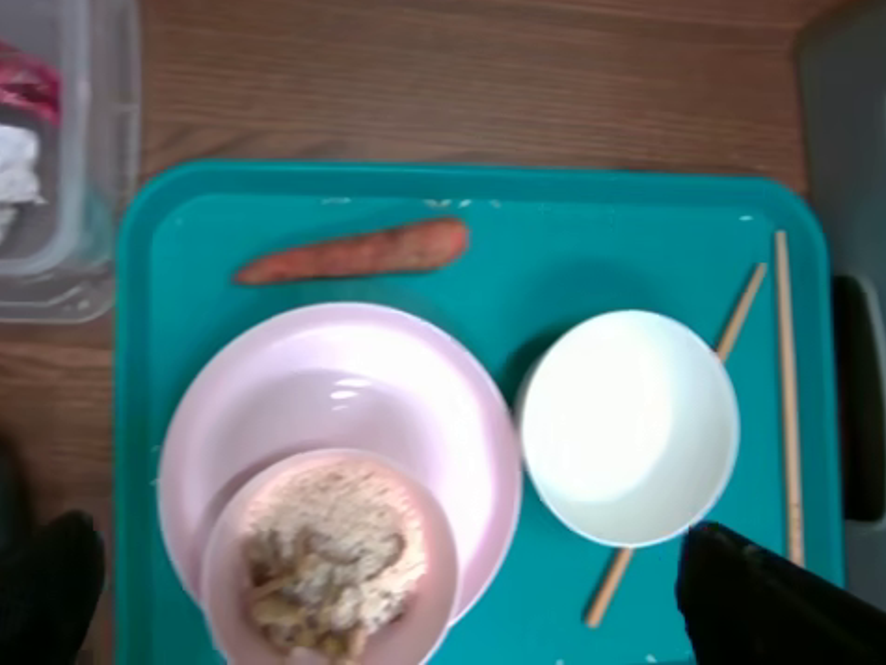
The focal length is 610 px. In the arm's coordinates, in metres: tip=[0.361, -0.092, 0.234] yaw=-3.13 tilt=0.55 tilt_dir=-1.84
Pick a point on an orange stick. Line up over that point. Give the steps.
Orange stick: at (356, 252)
Going straight down, the gripper lands at: (318, 423)
Gap right in the picture ≈ 0.017 m
Gap up in the picture ≈ 0.089 m
Picture right, in the arm's axes = (cos(yaw), sin(yaw)) = (cos(-3.13), sin(-3.13)) = (-1.000, -0.012)
Picture up, in the arm's axes = (-sin(yaw), cos(yaw)) = (0.012, -1.000)
Move = gap right * picture right + gap up * picture up = 0.017 * (-1.000, -0.012) + 0.089 * (0.012, -1.000) = (-0.016, -0.089) m
Target = tip + move = (0.361, -0.092) + (-0.016, -0.089) = (0.345, -0.181) m
Length of the move = sqrt((-0.016)^2 + (-0.089)^2) = 0.090 m
Lined up to begin with (within 0.02 m)? 0.090 >= 0.02, so no
